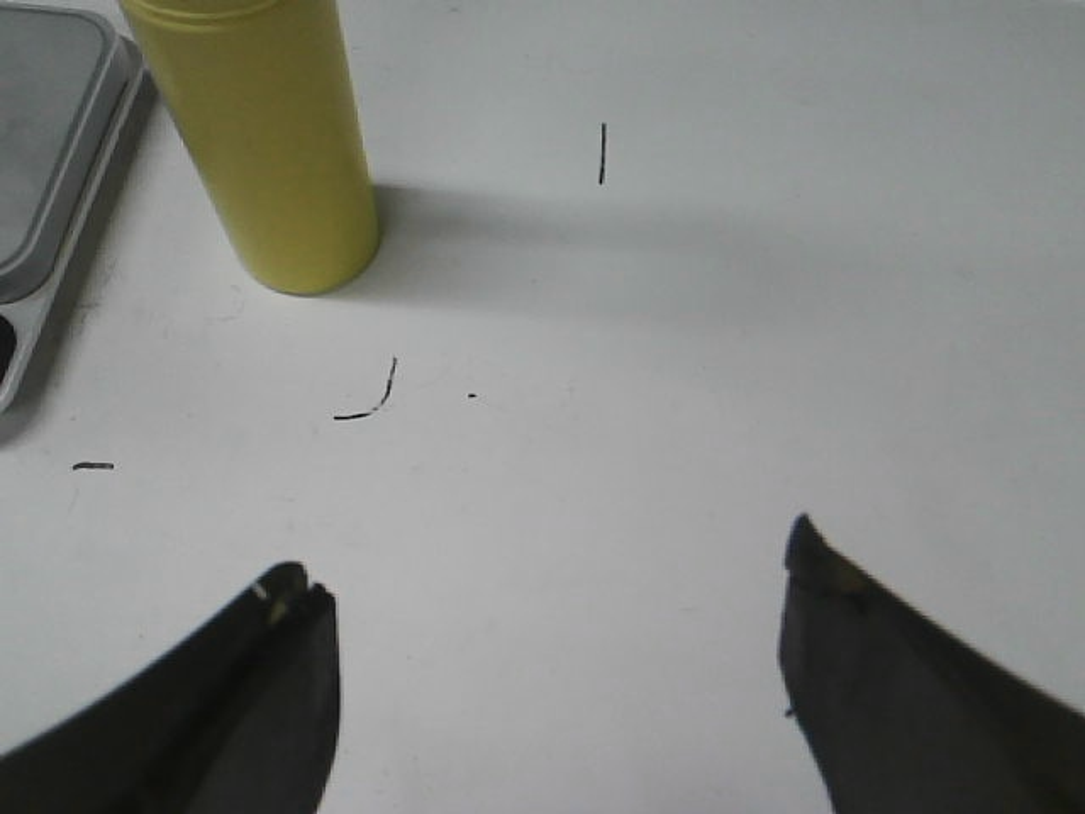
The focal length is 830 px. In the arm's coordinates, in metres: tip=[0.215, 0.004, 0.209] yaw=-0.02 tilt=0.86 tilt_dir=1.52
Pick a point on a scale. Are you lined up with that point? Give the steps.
Scale: pixel (73, 77)
Spot straight below the gripper: (538, 752)
Gap right in the image ≈ -0.197 m
Gap up in the image ≈ 0.262 m
Image right, in the arm's axes = (cos(yaw), sin(yaw)) = (cos(-0.02), sin(-0.02)) = (1.000, -0.020)
Image up, in the arm's axes = (-sin(yaw), cos(yaw)) = (0.020, 1.000)
Move = gap right · image right + gap up · image up = -0.197 · (1.000, -0.020) + 0.262 · (0.020, 1.000) = (-0.192, 0.266) m
New position = tip + move = (0.215, 0.004) + (-0.192, 0.266) = (0.023, 0.270) m
Distance to move = √((-0.192)² + 0.266²) = 0.328 m
Lined up (within 0.02 m)? 0.328 ≥ 0.02, so no
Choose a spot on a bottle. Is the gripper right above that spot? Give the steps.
Bottle: pixel (250, 75)
Spot straight below the gripper: (538, 752)
Gap right in the image ≈ -0.088 m
Gap up in the image ≈ 0.177 m
Image right, in the arm's axes = (cos(yaw), sin(yaw)) = (cos(-0.02), sin(-0.02)) = (1.000, -0.020)
Image up, in the arm's axes = (-sin(yaw), cos(yaw)) = (0.020, 1.000)
Move = gap right · image right + gap up · image up = -0.088 · (1.000, -0.020) + 0.177 · (0.020, 1.000) = (-0.084, 0.179) m
New position = tip + move = (0.215, 0.004) + (-0.084, 0.179) = (0.131, 0.183) m
Distance to move = √((-0.084)² + 0.179²) = 0.198 m
Lined up (within 0.02 m)? 0.198 ≥ 0.02, so no
